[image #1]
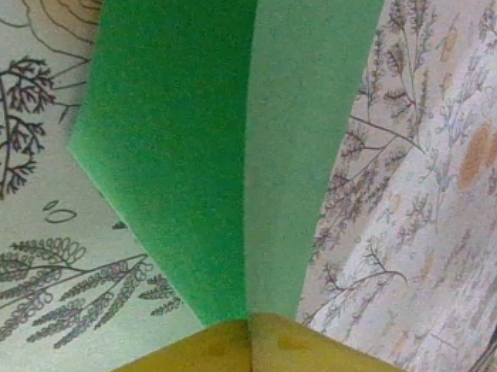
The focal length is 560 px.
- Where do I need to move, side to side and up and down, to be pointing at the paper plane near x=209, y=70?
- left: 0.3 in; up: 1.7 in
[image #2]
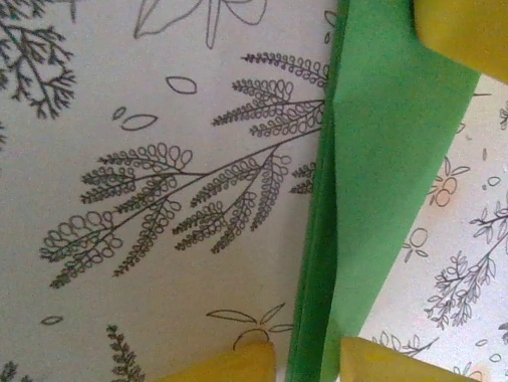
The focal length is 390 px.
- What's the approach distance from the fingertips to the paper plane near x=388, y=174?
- roughly 0.8 in
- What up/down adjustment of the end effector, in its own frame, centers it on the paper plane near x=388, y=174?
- up: 1.5 in
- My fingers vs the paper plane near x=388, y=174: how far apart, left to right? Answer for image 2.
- right: 0.8 in
